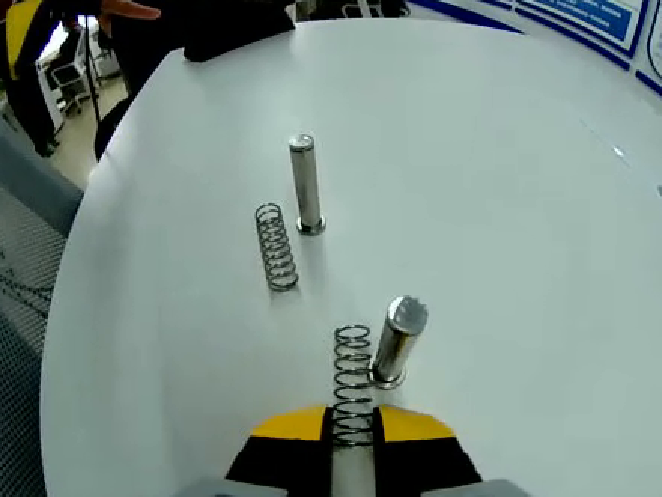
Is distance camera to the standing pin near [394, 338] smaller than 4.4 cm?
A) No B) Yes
A) No

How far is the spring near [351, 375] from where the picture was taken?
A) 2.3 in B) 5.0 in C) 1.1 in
B) 5.0 in

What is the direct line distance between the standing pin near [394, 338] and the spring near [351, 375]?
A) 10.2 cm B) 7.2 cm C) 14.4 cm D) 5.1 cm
D) 5.1 cm

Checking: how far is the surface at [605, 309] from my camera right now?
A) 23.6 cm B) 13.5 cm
B) 13.5 cm

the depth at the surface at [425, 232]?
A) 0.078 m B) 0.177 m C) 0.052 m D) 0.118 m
B) 0.177 m

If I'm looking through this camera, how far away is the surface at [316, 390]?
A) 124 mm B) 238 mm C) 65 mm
A) 124 mm

